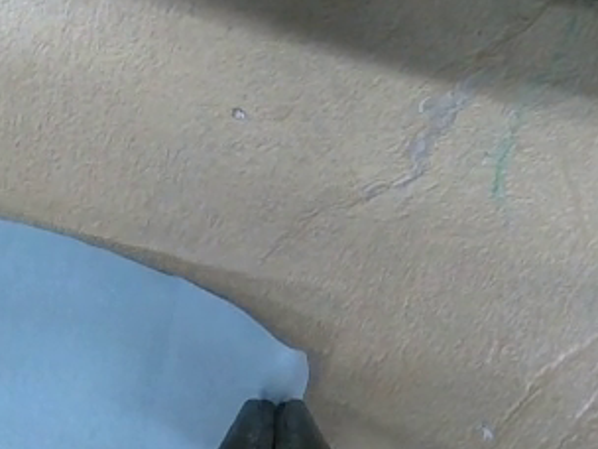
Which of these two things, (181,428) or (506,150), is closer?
(506,150)

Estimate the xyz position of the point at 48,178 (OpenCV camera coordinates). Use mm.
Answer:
(-50, -9, 155)

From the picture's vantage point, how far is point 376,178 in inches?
5.73

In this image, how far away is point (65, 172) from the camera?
154 mm

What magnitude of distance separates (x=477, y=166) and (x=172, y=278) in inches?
2.47

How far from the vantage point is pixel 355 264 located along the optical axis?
15.0 centimetres

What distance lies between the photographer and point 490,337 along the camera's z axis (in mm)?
150

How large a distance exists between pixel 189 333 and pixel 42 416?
0.04 m

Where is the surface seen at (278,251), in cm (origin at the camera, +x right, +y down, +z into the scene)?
(-0.4, 0.5, 15.2)

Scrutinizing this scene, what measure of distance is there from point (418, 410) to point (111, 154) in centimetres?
8.0

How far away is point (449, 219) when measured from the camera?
0.477 feet

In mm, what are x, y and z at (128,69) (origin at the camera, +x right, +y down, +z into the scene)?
(-32, -28, 147)

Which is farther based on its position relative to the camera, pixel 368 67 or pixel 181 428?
pixel 181 428

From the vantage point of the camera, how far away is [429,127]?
142 millimetres

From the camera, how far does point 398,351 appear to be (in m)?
0.15

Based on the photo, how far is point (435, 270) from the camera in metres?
0.15

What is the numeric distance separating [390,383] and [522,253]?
36 mm

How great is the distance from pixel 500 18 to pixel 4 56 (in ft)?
0.30

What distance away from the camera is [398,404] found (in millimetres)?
156
